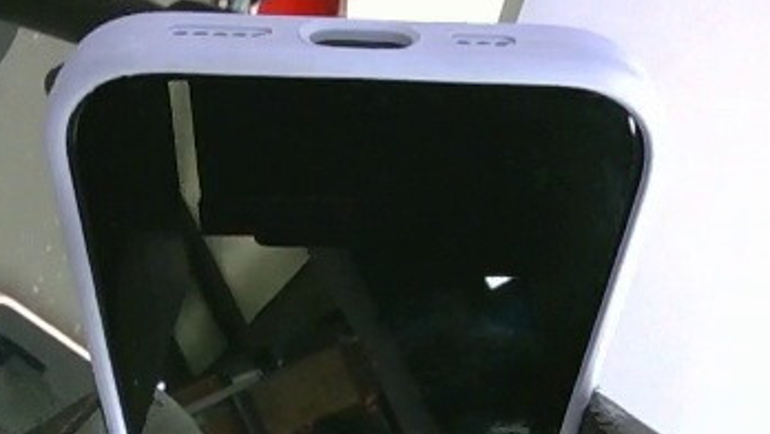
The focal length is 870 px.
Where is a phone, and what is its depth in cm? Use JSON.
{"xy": [406, 200], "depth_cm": 10.6}
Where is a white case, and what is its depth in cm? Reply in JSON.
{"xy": [164, 43], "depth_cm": 9.6}
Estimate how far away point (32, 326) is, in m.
0.428
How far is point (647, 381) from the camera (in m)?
0.793
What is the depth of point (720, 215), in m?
0.767
